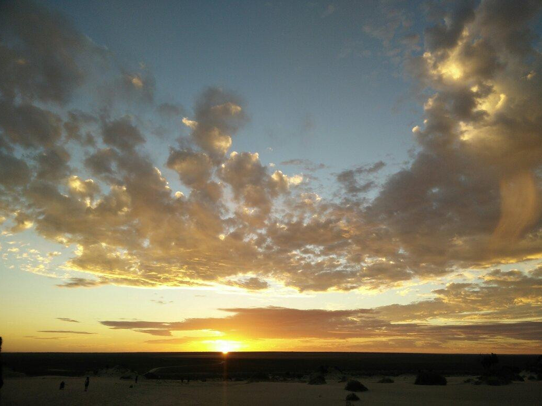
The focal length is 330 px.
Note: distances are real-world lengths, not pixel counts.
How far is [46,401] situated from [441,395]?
135 feet

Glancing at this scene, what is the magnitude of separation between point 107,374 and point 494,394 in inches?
2506

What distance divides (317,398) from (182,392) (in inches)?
703

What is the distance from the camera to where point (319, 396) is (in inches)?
1402

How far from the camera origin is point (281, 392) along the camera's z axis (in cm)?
4049

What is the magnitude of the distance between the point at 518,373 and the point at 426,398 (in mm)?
32602

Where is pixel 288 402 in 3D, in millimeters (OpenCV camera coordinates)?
(1776, 20463, 33042)

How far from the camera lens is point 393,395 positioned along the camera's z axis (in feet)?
115

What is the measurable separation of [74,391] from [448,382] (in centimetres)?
4911

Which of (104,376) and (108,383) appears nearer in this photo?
(108,383)

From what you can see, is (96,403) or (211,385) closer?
(96,403)

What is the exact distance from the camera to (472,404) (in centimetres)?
2881

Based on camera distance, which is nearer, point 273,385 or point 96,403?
point 96,403

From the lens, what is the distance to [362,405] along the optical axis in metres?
29.3

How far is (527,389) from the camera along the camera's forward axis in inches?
1381

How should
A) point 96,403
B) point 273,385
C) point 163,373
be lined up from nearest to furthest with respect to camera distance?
point 96,403, point 273,385, point 163,373

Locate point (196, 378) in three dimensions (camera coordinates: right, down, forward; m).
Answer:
(-14.89, 35.27, 64.68)

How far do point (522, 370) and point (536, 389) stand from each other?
32.3 meters

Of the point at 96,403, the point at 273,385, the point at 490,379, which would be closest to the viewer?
the point at 96,403

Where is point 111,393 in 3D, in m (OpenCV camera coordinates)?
(-19.40, 23.42, 39.46)

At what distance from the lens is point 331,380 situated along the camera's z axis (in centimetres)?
5408

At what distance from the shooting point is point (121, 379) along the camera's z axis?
5686 centimetres

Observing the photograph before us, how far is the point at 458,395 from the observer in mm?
33700
